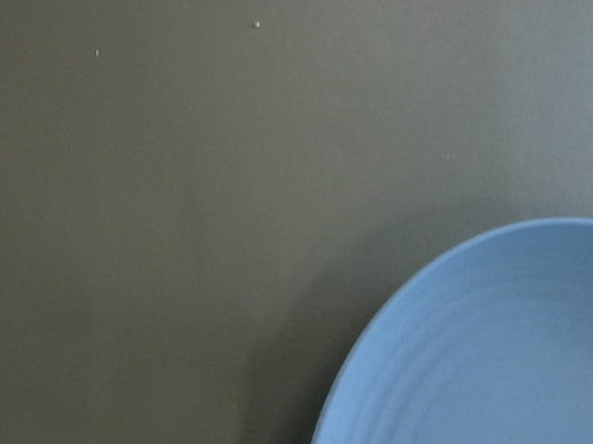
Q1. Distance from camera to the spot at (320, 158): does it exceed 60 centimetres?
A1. No

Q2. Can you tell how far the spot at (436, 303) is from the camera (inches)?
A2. 9.0 inches

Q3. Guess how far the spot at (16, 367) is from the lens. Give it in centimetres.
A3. 20.8 centimetres

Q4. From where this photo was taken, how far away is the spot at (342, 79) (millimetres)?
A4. 255 millimetres

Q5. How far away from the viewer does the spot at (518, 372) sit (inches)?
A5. 9.7 inches

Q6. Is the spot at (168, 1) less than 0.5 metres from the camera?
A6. Yes

